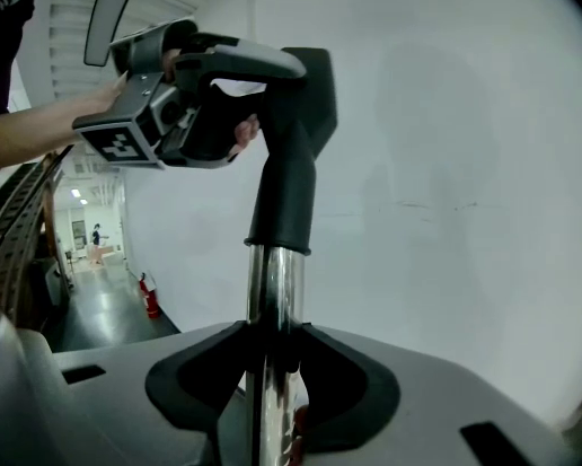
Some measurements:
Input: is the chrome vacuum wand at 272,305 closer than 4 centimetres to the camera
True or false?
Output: false
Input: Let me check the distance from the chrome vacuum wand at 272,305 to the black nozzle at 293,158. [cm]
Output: ~7.8 centimetres
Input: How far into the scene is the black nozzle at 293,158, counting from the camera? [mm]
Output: ~91 millimetres
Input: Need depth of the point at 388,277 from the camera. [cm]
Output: ~29.8 centimetres
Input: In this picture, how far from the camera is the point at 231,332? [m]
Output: ~0.066 metres
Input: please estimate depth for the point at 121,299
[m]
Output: ~1.262 metres
